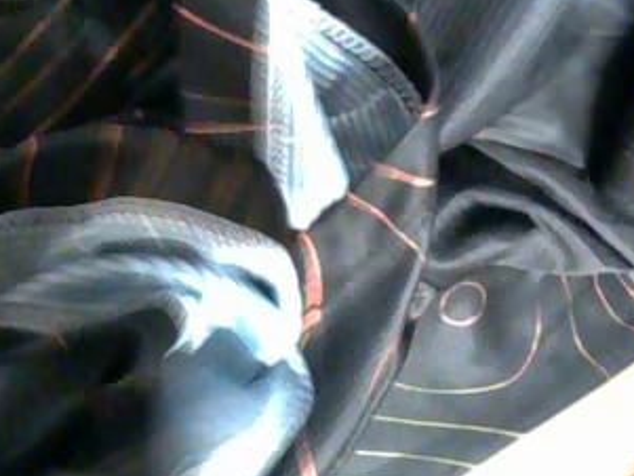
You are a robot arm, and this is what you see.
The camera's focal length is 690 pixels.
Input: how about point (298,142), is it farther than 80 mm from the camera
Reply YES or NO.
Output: YES
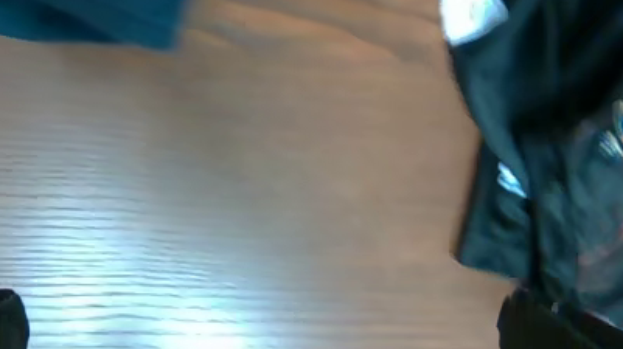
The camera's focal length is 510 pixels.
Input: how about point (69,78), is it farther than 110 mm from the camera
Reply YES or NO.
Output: YES
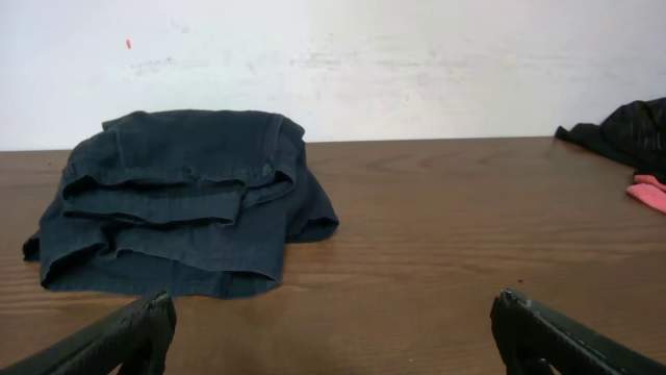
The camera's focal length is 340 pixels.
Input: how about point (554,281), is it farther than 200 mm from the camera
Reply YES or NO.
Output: YES
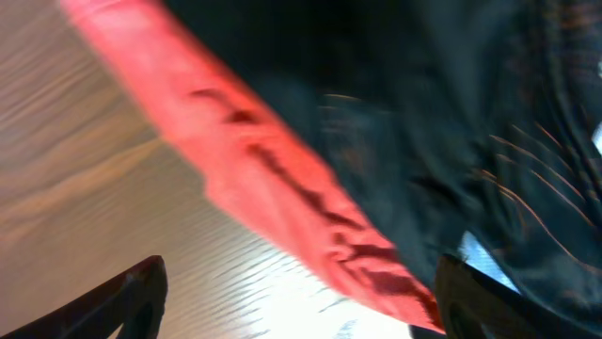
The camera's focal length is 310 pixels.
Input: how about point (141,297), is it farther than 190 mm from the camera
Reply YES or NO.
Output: NO
